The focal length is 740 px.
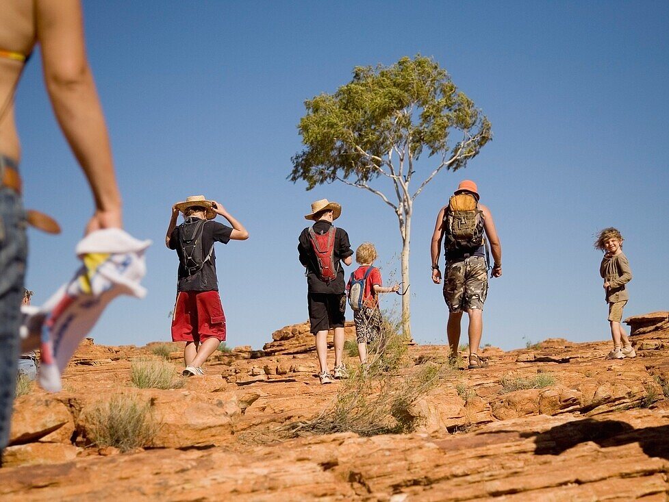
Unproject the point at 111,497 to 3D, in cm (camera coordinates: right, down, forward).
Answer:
(-109, 120, 361)

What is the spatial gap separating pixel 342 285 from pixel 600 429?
4.77 meters

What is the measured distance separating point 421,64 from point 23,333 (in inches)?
1011

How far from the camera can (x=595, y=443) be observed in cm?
458

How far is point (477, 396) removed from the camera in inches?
315

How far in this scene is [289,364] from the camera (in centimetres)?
1251

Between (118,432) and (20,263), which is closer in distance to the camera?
(20,263)

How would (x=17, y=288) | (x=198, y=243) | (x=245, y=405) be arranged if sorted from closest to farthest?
(x=17, y=288), (x=245, y=405), (x=198, y=243)

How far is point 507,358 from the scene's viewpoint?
1418 centimetres

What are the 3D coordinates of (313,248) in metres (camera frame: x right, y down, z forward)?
(-0.27, -0.03, 9.25)

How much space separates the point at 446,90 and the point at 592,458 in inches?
919

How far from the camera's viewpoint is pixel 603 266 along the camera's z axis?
456 inches

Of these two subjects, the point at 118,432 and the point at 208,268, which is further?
the point at 208,268

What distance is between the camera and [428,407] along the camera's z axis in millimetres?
6405

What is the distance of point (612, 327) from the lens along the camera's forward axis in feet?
38.1

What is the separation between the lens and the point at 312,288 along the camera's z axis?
30.4ft

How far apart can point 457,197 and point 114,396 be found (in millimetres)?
5737

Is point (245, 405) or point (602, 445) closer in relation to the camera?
point (602, 445)

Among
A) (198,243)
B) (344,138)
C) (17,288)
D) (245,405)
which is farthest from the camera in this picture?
(344,138)

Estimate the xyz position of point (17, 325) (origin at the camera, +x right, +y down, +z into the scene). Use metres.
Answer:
(-0.75, 0.18, 1.76)

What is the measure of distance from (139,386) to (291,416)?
238 centimetres

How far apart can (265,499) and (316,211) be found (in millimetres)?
6155

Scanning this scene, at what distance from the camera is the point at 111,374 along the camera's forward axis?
1153cm
